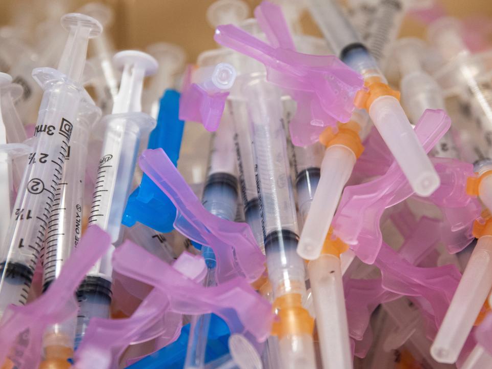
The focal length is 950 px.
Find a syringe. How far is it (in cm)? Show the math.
Pixel: (114, 177)
Endpoints: (76, 345), (139, 53)
Size in the image = √((139 - 76)² + (345 - 53)²) = 299 px
Real size ≈ 9.4 cm
Depth = focal length · real size / size in the image = 950 · 9.4 / 299 = 29.9 cm
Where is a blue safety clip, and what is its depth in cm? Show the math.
Pixel: (148, 191)
Endpoints: (146, 224), (175, 91)
Size in the image = √((175 - 146)² + (224 - 91)²) = 136 px
Real size ≈ 4.2 cm
Depth = focal length · real size / size in the image = 950 · 4.2 / 136 = 29.3 cm
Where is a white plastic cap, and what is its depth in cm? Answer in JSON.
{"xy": [331, 322], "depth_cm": 24.9}
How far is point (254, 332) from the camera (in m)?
0.25
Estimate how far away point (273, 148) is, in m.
0.30
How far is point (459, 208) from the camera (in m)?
0.28
